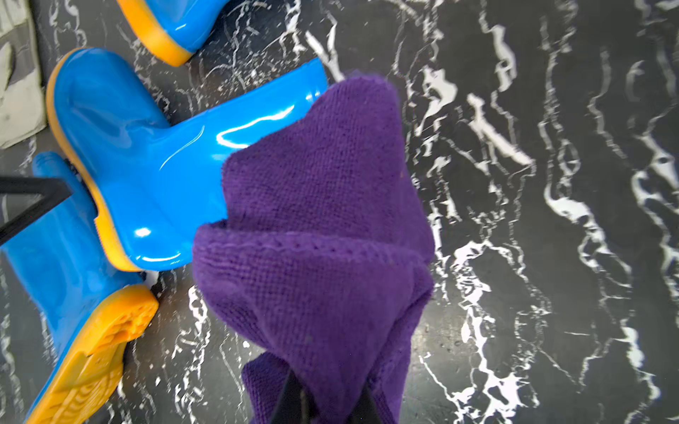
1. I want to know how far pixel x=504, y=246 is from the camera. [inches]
8.1
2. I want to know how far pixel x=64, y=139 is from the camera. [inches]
9.2
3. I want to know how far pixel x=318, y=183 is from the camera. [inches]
2.9
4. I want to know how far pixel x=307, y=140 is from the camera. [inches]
3.1
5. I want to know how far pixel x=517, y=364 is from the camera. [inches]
8.1
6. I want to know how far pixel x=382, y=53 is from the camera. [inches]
9.1
